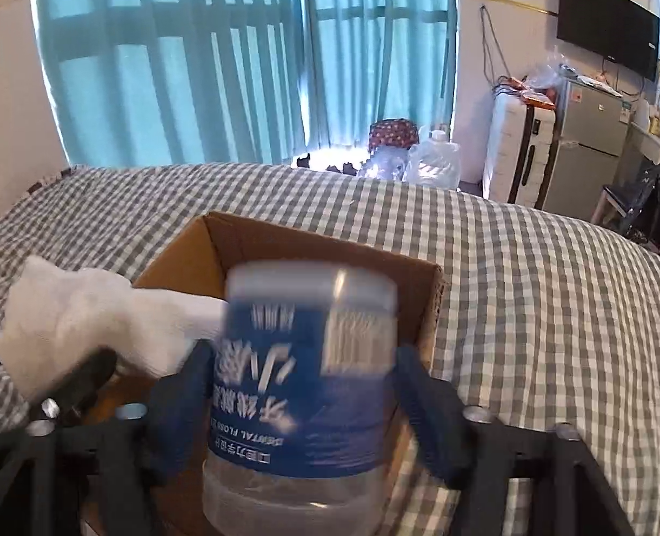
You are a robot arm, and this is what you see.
Operator: Say the depth of the blue label seen at x=300, y=389. Report lengths in millimeters.
Robot: 83
Operator: Now determine: the spot at x=566, y=246 or the spot at x=274, y=201, which is farther from the camera?
Robot: spot at x=274, y=201
Operator: Work out whether the box seen at x=433, y=314 or the spot at x=501, y=25 is the more distant one.
Robot: spot at x=501, y=25
Operator: Next: depth of the spot at x=482, y=71 minus depth of the spot at x=136, y=173. Report lengths in millimeters.
Robot: 938
Operator: Is the spot at x=135, y=448 more in the foreground than the spot at x=575, y=146?
Robot: yes
